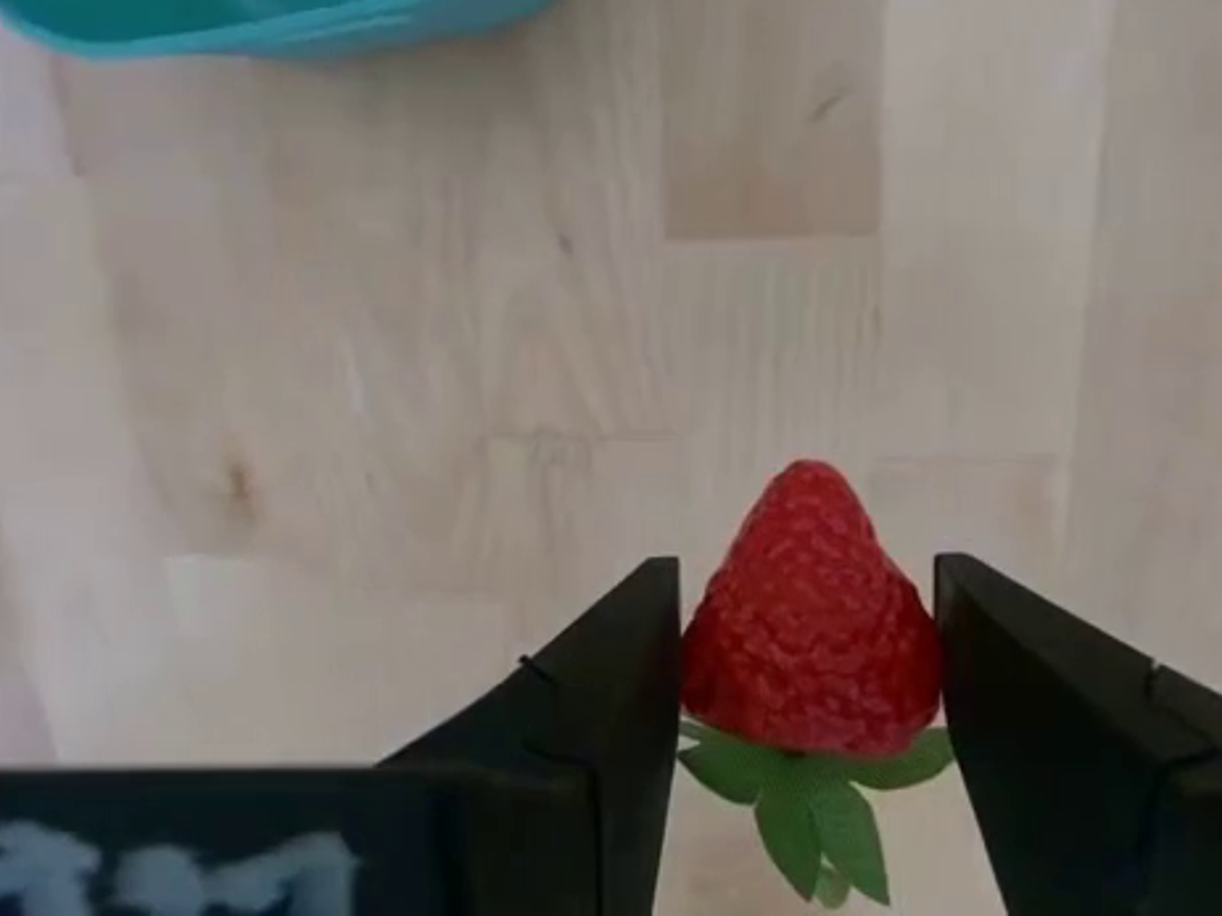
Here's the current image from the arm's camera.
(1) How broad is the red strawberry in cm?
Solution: 2.8 centimetres
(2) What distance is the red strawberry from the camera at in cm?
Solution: 9.1 centimetres
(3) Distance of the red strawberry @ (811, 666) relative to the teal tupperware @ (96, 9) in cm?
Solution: 16.5 centimetres
